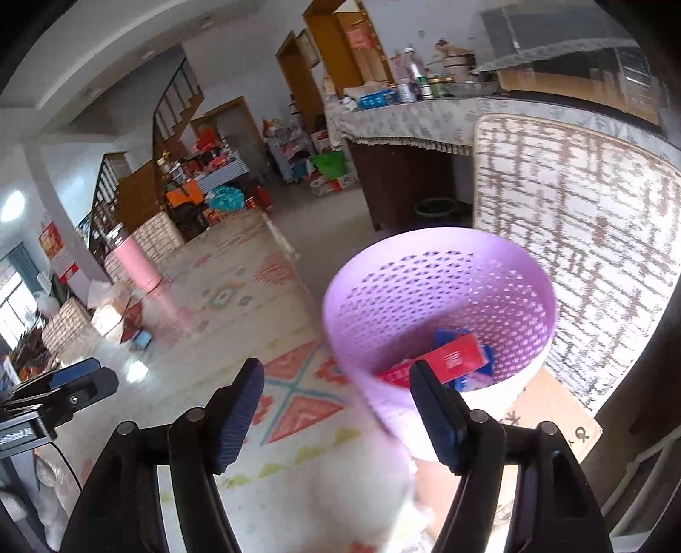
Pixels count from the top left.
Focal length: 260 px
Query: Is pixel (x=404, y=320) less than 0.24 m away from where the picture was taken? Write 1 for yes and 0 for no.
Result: 0
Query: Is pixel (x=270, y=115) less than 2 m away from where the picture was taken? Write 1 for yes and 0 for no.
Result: 0
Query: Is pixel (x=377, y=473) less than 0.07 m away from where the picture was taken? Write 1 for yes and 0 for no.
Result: 0
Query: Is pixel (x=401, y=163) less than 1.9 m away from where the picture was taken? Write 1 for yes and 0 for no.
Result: 1
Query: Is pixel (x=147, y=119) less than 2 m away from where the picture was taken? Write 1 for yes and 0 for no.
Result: 0
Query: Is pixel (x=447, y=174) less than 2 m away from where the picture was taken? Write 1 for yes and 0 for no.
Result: 1
